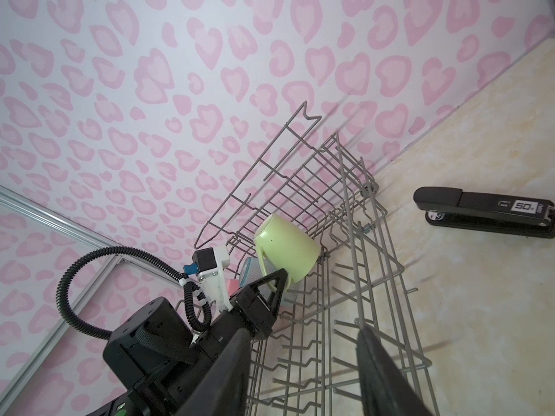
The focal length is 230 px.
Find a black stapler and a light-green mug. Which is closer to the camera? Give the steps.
Black stapler: pixel (507, 214), depth ~ 26.5 cm
Light-green mug: pixel (289, 249), depth ~ 39.5 cm
Comparison: 26.5 < 39.5
Closer: black stapler
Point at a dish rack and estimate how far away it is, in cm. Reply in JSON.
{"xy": [303, 181], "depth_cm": 61.2}
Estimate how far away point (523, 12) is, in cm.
39.7
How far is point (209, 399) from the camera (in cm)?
6.2
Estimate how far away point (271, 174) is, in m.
0.631
